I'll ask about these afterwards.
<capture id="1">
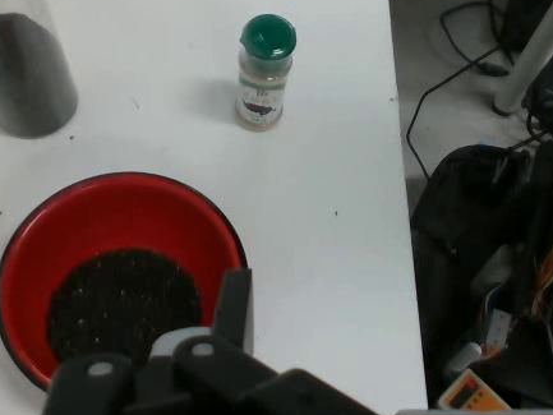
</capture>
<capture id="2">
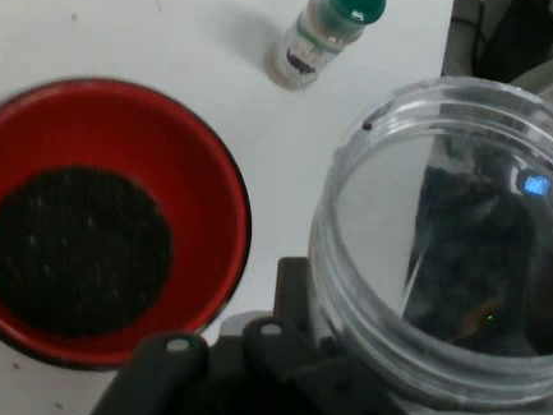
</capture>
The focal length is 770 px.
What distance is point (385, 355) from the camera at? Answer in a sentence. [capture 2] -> The camera is 14.7 centimetres from point (385, 355).
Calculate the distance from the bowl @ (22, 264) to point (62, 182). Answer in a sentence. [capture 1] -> The distance is about 9.5 centimetres.
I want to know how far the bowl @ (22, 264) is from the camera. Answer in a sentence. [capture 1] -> The depth is 49.9 centimetres.
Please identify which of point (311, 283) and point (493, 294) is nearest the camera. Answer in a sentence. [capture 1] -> The closer one is point (311, 283).
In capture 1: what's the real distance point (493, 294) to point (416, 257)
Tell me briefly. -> Roughly 16.3 centimetres.
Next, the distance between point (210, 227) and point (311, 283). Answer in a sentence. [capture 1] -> They're about 9.1 centimetres apart.
